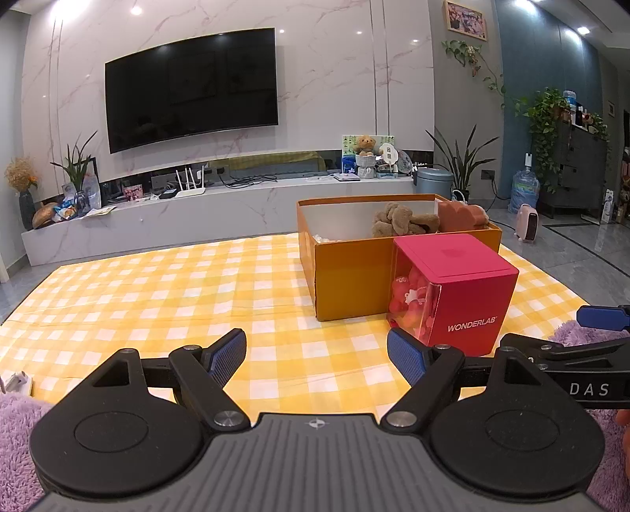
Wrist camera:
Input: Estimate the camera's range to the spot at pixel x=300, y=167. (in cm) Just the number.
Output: 199.9
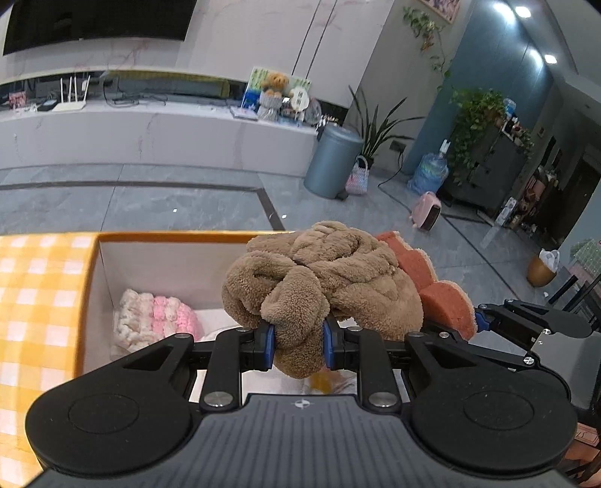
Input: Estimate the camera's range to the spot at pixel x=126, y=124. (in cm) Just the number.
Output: 113.6
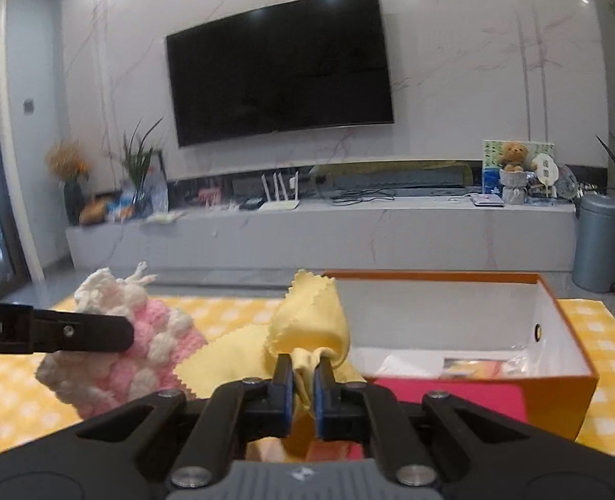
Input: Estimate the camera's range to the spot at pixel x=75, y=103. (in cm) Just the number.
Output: 234.4
